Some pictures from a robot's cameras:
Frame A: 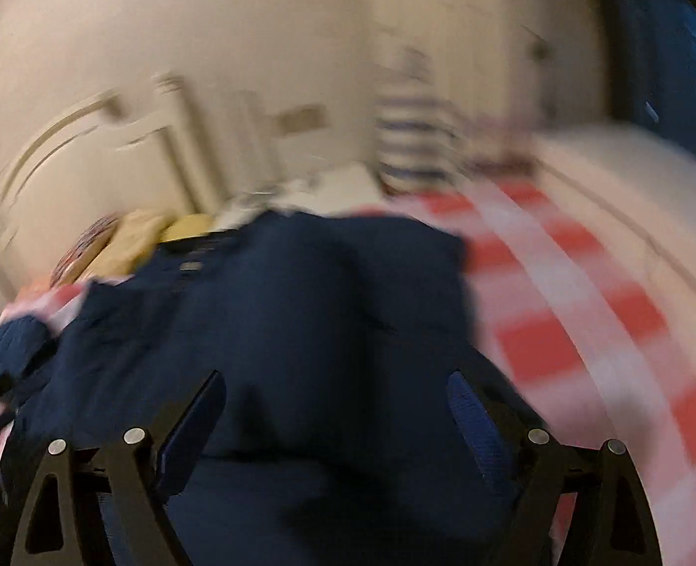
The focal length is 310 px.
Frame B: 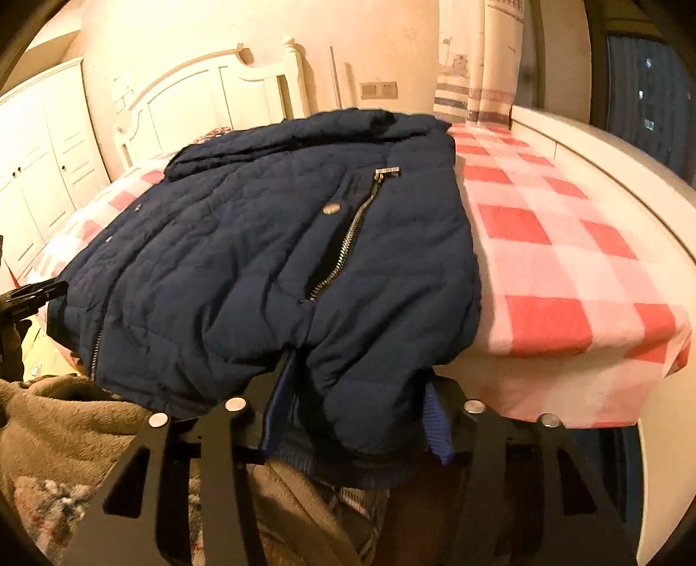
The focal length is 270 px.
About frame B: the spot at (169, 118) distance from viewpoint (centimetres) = 114.0
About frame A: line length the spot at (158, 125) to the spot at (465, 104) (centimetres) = 97.5
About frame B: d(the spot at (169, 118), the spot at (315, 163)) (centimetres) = 167.5
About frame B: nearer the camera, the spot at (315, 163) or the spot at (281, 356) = spot at (281, 356)
